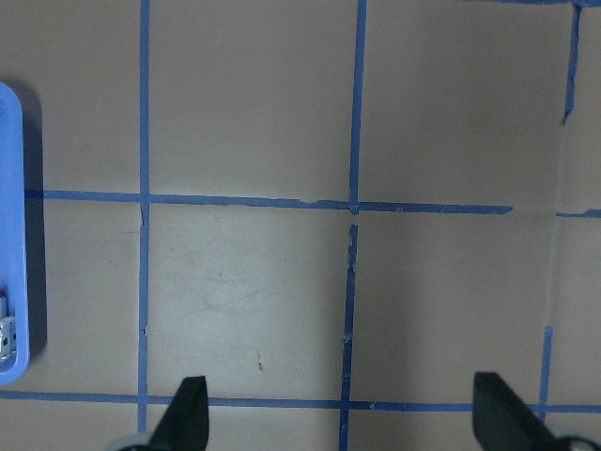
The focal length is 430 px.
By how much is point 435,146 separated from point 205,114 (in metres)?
0.263

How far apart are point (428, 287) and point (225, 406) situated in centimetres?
28.0

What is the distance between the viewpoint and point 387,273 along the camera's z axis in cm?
50.9

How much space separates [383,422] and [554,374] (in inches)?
8.47

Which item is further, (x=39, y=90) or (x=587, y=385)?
(x=587, y=385)

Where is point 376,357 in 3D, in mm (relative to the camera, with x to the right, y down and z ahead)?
(85, 158, 517)

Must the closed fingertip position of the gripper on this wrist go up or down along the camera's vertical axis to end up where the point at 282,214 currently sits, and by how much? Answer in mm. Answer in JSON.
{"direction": "up", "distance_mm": 70}

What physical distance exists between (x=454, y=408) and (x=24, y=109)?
609 millimetres

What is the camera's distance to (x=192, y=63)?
1.585 feet

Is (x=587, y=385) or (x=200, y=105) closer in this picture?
(x=200, y=105)

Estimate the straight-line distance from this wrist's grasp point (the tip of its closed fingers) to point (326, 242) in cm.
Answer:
34.6

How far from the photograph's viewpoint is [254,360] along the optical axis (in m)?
0.514

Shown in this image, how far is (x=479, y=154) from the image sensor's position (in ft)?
1.637

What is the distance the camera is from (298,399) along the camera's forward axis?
52.0 centimetres

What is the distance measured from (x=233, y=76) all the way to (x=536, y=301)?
1.442ft

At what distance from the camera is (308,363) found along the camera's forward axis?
51.6 cm

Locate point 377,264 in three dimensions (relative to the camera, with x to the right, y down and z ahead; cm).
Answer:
(8.6, 4.6, 50.7)

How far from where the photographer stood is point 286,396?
0.519 m

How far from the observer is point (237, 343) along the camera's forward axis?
0.512m

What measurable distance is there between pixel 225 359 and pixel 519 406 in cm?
43.5

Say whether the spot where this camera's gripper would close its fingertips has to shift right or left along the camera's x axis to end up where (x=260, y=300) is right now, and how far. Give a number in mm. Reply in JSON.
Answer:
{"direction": "left", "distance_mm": 63}

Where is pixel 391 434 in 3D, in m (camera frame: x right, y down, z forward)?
(0.105, 0.254, 0.526)

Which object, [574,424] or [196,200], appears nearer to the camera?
[196,200]

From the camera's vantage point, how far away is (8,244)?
0.484m

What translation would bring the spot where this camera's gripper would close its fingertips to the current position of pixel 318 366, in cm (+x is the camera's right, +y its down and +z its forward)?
(0.5, 11.1, 35.6)
